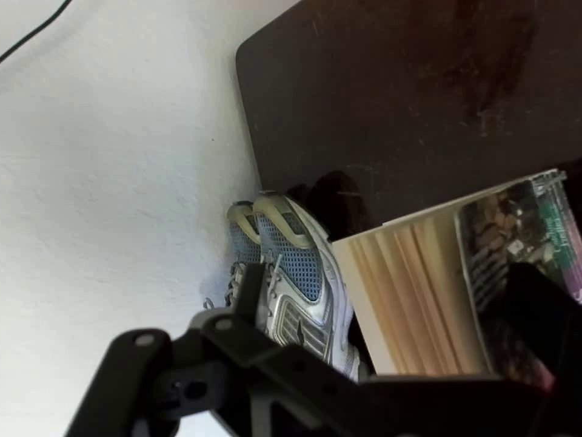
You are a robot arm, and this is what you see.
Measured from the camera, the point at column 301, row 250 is 17 inches away.
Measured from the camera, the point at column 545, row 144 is 9 inches away.
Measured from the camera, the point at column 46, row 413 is 22 inches away.
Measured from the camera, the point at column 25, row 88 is 20 inches away.
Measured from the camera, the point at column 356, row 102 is 15 inches away.
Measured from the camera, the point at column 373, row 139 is 14 inches away.
